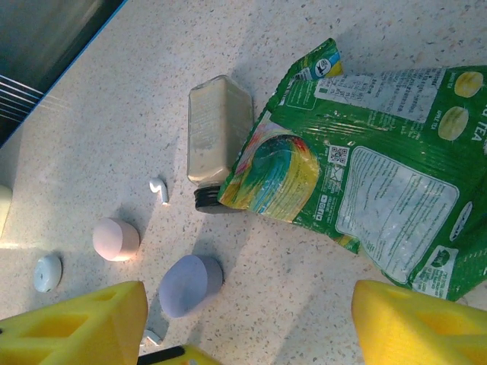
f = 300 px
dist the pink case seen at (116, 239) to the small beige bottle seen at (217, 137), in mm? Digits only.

165

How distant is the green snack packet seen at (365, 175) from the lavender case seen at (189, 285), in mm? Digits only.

156

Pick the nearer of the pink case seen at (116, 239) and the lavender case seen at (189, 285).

lavender case

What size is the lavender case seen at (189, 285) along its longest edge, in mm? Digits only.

62

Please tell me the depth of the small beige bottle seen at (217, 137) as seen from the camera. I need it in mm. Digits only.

225

